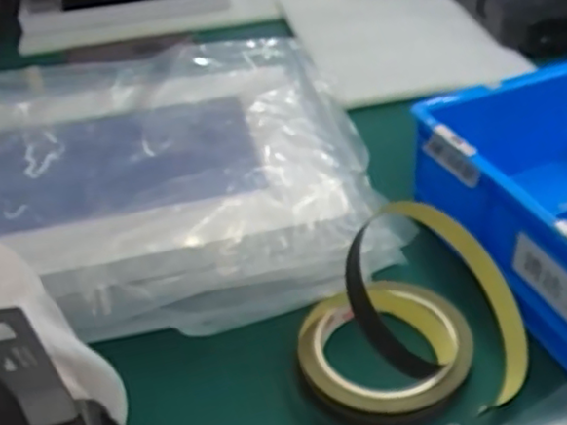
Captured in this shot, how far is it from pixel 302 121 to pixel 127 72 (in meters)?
0.207

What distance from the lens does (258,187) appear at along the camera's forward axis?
0.418m

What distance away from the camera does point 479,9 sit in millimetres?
765

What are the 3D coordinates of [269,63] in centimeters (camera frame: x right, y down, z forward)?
(-1.3, -14.1, 62.9)

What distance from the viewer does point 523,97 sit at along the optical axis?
46.1 centimetres

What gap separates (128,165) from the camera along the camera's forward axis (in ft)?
1.653

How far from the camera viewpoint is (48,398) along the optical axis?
20.8cm

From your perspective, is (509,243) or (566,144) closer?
(509,243)

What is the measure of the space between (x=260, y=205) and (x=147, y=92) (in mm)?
275

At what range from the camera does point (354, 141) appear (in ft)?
1.537

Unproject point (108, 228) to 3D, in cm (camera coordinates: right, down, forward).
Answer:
(-11.3, 1.1, 43.3)

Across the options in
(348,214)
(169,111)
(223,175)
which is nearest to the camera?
(348,214)

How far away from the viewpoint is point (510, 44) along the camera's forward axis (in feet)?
2.319

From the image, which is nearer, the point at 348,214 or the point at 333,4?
the point at 348,214

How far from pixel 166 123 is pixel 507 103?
0.271 meters

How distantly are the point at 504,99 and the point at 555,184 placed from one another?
4.41 inches

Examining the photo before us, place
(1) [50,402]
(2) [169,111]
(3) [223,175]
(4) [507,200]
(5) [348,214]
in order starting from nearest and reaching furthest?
(1) [50,402] → (4) [507,200] → (5) [348,214] → (3) [223,175] → (2) [169,111]

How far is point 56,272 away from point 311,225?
160 mm

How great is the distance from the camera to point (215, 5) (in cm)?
87.6

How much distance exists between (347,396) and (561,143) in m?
0.288

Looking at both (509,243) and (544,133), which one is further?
(544,133)

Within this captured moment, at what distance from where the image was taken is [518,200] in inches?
13.92

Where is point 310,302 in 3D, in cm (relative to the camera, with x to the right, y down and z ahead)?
(1.6, 5.3, 37.7)
